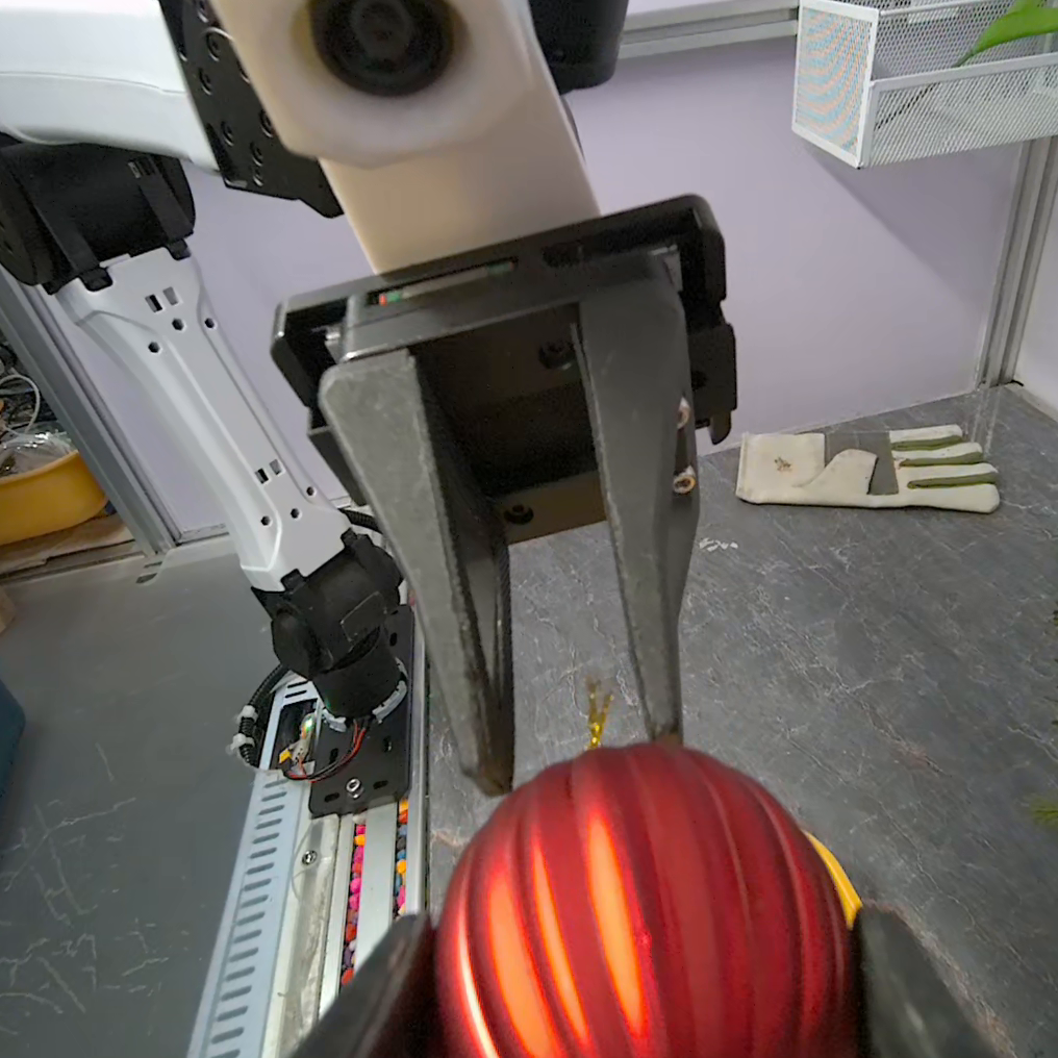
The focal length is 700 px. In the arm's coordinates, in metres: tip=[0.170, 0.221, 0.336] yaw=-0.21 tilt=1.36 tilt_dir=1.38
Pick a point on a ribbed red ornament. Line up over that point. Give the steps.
Ribbed red ornament: pixel (643, 975)
Going straight down, the gripper lands at: (634, 963)
Offset right in the image: about 0.003 m
Offset up in the image: about -0.012 m
Image right, in the arm's axes = (cos(yaw), sin(yaw)) = (cos(-0.21), sin(-0.21)) = (0.978, -0.208)
Image up, in the arm's axes = (-sin(yaw), cos(yaw)) = (0.208, 0.978)
Move = offset right * image right + offset up * image up = 0.003 * (0.978, -0.208) + (-0.012) * (0.208, 0.978) = (0.000, -0.012) m
Target = tip + move = (0.170, 0.221) + (0.000, -0.012) = (0.170, 0.209) m
Distance to move = sqrt(0.000^2 + (-0.012)^2) = 0.012 m
Lined up already (within 0.02 m)? 0.012 < 0.02, so yes
